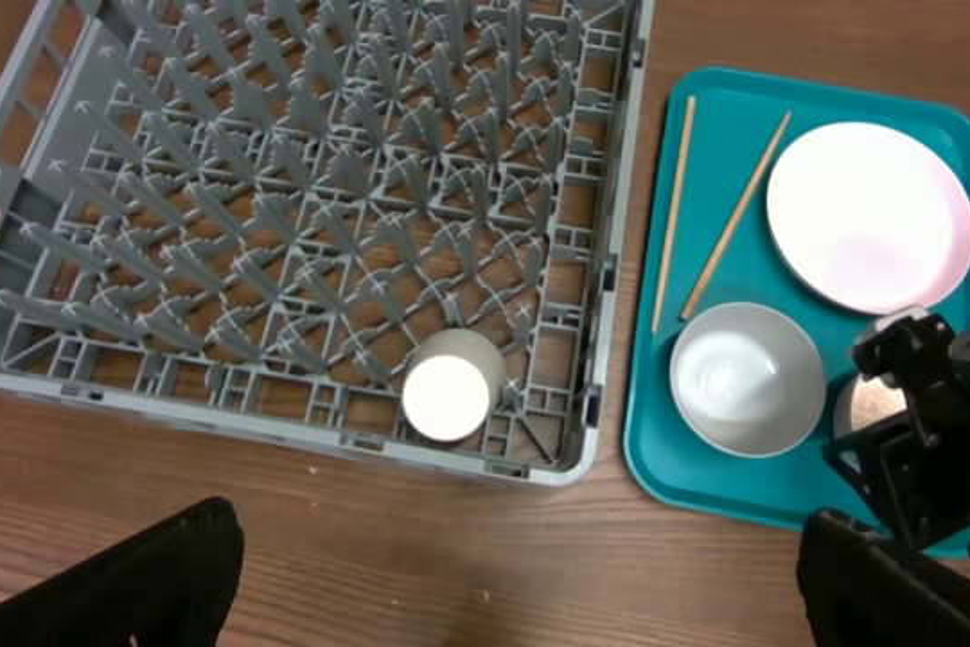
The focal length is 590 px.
In photo terms, if a rope tied to the bowl near 746,369 is pulled rightwards, does the bowl near 746,369 move toward the centre or away from the centre?
away from the centre
Cutting the print down the middle and keeping only the left piece, would you still have most of the bowl near 746,369?
no
